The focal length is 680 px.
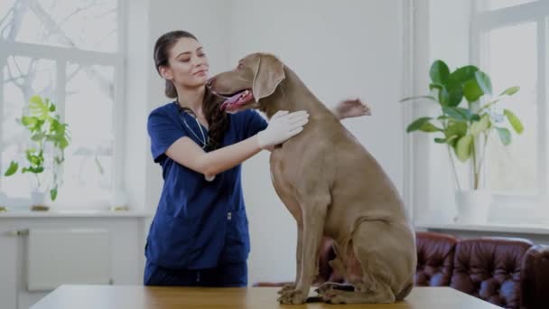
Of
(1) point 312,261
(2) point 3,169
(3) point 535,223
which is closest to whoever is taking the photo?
(1) point 312,261

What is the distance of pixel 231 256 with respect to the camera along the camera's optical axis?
218 cm

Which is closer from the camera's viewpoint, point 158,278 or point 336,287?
point 336,287

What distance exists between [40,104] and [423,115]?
2.49m

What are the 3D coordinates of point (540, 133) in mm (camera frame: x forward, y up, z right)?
(3609, 112, 1404)

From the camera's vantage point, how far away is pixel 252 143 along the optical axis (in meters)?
1.87

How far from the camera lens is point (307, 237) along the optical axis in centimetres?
167

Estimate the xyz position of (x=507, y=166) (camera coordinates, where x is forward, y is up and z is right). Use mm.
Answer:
(3803, -68, 1293)

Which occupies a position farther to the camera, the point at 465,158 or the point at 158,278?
the point at 465,158

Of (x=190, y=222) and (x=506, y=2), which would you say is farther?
(x=506, y=2)

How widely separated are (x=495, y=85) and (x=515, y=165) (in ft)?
1.58

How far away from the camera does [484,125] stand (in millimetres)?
3584

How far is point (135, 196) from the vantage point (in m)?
4.88

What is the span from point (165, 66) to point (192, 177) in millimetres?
397

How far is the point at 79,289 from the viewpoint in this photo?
1.94 m

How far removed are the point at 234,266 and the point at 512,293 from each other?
135cm

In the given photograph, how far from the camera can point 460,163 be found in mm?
3881

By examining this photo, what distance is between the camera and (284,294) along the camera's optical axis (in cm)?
169

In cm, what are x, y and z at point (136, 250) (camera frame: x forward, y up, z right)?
(482, -68, -97)

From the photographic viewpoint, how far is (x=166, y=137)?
2131 millimetres

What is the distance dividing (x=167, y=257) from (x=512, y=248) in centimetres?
160

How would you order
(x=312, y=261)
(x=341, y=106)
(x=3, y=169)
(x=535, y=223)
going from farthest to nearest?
(x=3, y=169)
(x=535, y=223)
(x=341, y=106)
(x=312, y=261)

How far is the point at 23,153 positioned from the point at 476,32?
121 inches
